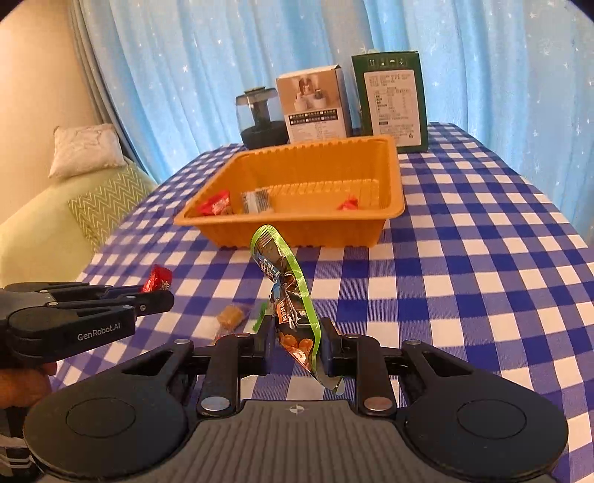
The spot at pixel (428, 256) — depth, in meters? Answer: 0.274
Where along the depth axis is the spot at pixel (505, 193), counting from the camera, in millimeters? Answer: 328
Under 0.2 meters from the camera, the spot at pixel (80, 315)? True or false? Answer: True
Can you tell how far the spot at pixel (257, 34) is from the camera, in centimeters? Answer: 70.0
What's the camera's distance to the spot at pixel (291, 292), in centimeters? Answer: 14.8
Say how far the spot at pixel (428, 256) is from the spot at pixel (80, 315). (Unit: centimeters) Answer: 30.9
